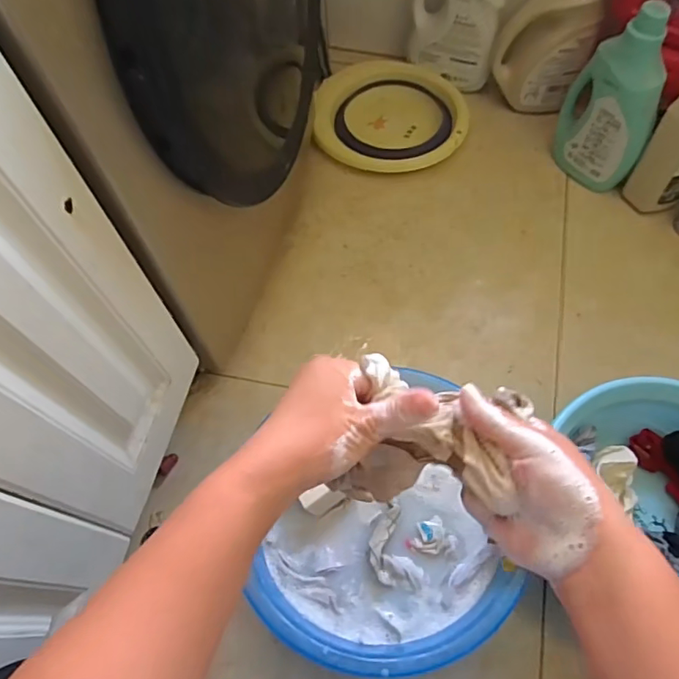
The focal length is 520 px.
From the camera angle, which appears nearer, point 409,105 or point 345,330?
point 345,330

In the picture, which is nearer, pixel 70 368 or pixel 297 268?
pixel 70 368

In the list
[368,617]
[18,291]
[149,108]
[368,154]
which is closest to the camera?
[18,291]

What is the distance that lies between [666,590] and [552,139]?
3.455 feet

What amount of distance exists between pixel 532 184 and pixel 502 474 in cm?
89.6

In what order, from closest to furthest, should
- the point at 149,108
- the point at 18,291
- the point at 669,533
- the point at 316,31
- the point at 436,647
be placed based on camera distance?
the point at 18,291
the point at 149,108
the point at 436,647
the point at 669,533
the point at 316,31

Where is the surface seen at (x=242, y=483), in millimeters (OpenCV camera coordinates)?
(-48, 74, 263)

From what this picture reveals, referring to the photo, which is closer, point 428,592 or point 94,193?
point 94,193

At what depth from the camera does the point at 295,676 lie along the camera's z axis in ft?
2.025

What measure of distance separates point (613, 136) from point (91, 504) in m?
0.989

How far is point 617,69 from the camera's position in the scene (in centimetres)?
85.7

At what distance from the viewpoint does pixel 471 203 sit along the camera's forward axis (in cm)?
99.7

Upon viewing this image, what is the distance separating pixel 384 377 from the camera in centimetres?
31.9

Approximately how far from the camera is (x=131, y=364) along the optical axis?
58.7cm

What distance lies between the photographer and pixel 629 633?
0.759 ft

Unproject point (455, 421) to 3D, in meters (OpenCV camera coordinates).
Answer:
(0.069, 0.049, 0.297)

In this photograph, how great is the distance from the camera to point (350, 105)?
44.89 inches

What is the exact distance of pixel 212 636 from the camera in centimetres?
24.5

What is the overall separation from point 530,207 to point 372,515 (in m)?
0.683

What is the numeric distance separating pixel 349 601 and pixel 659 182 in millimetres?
892

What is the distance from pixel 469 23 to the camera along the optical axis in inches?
40.82

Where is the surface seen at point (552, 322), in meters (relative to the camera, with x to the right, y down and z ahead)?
(0.361, -0.027, 0.854)

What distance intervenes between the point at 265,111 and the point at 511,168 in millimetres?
487
